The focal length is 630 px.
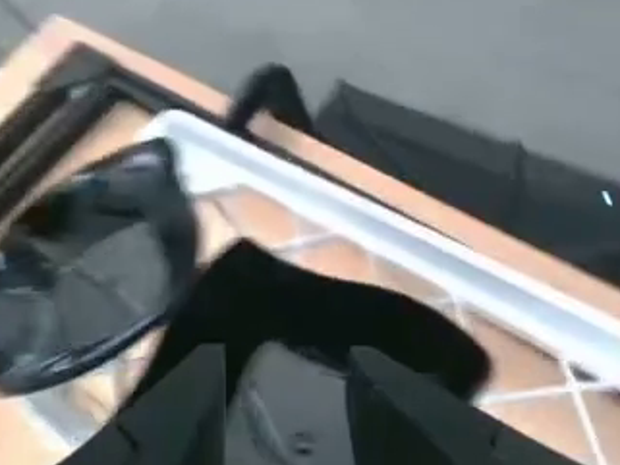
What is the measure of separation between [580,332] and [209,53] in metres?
1.609

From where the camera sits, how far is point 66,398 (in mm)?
388

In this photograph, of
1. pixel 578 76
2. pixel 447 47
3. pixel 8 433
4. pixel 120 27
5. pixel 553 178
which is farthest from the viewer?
pixel 120 27

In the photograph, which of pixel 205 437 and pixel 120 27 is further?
pixel 120 27

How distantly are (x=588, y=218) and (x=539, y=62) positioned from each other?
0.818 metres

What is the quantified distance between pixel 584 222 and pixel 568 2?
38.13 inches

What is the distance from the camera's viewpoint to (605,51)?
143.1 centimetres

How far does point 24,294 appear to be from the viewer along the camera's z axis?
8.38 inches

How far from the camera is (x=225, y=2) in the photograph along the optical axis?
1871mm

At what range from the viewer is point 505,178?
0.797 meters

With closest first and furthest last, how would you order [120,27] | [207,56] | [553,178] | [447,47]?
[553,178] < [447,47] < [207,56] < [120,27]

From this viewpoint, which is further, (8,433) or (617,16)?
(617,16)

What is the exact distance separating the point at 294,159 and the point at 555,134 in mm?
1061

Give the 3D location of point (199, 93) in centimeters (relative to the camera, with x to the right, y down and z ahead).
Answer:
(-8.6, -10.7, 48.4)

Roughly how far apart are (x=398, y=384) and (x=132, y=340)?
133mm

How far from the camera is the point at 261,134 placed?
445 millimetres

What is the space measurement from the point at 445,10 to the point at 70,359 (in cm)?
158.5

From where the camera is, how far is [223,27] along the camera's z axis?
181.8 centimetres

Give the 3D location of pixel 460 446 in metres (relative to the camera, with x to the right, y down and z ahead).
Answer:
(0.016, 0.024, 0.071)

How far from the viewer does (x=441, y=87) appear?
149.8 cm

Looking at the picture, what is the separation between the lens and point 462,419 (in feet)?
0.257

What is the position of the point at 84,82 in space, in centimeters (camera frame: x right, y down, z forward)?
(-19.3, -12.9, 52.1)

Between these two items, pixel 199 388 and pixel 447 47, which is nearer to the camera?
pixel 199 388
